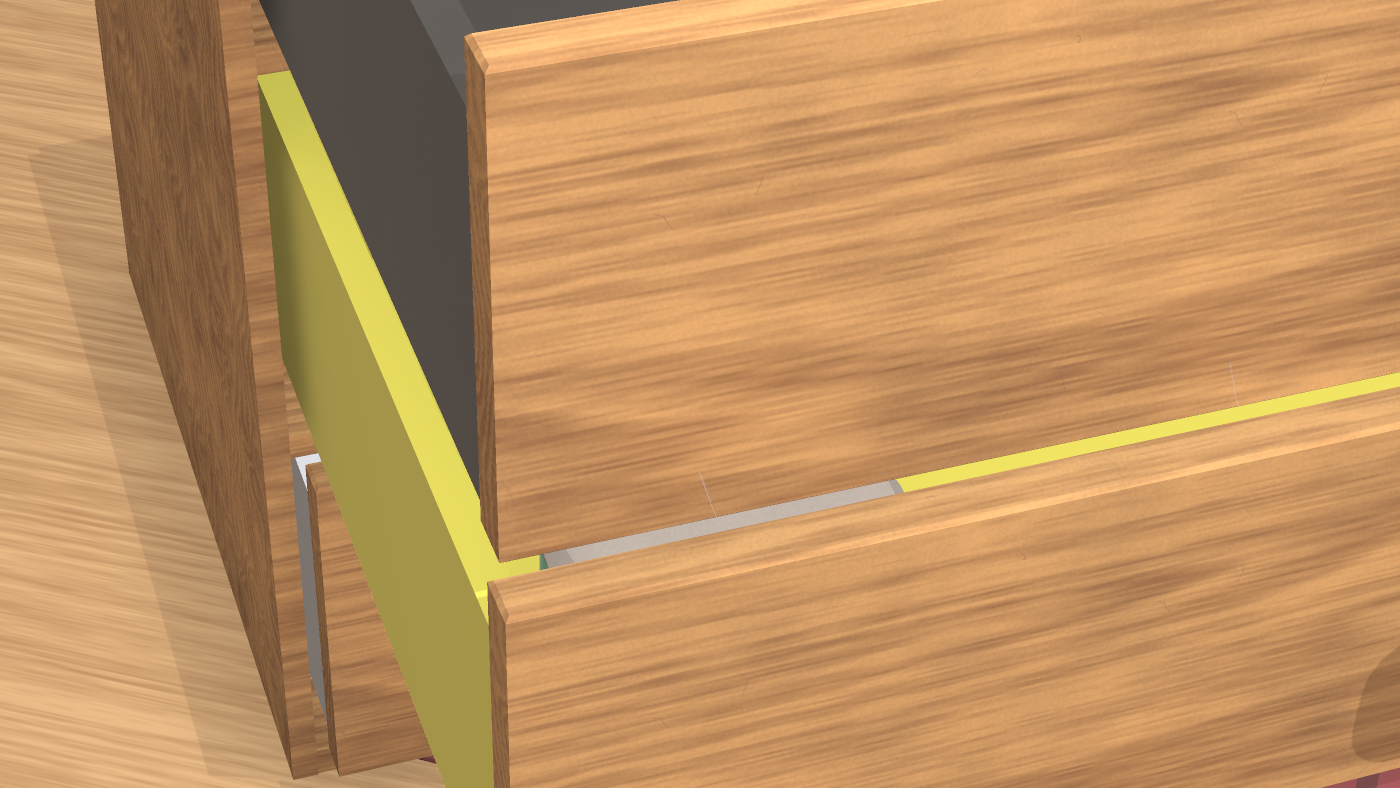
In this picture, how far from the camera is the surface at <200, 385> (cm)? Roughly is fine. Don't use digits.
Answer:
eighty-two centimetres
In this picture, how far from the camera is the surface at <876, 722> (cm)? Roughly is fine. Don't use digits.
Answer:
fifty-six centimetres
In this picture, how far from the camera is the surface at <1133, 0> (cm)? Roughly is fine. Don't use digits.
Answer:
forty-seven centimetres
